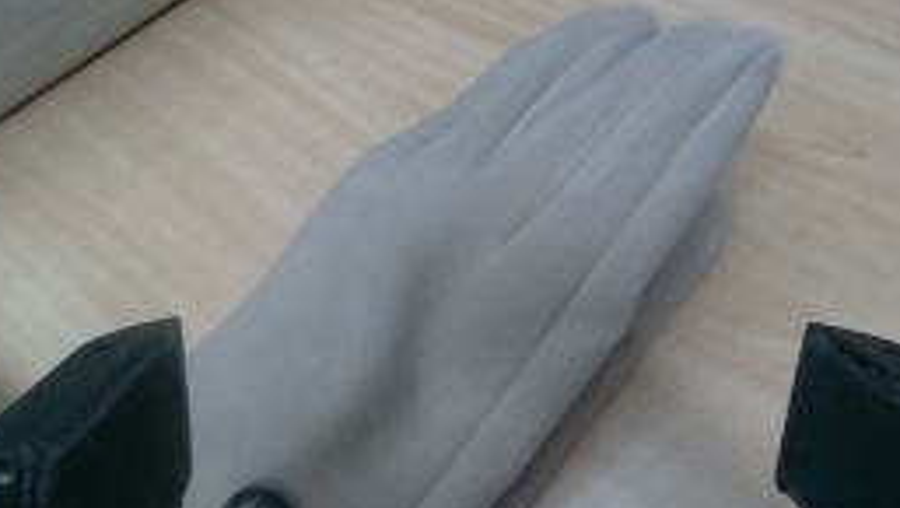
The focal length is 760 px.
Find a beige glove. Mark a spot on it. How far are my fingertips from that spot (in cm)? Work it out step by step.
Where the fingertips would meet: at (468, 373), depth ≈ 11.2 cm
Beige glove: at (407, 373), depth ≈ 15.5 cm
Forward = object depth - fingertip depth = 15.5 - 11.2 = 4.3 cm
Right of the fingertips ≈ -0.9 cm
Down from the fingertips ≈ 0.3 cm
Straight-line distance = √(forward² + right² + down²) = √(4.3² + (-0.9)² + 0.3²) = 4.4 cm
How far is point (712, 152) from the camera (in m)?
0.169
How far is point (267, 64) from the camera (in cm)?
26.8
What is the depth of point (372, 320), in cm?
15.7
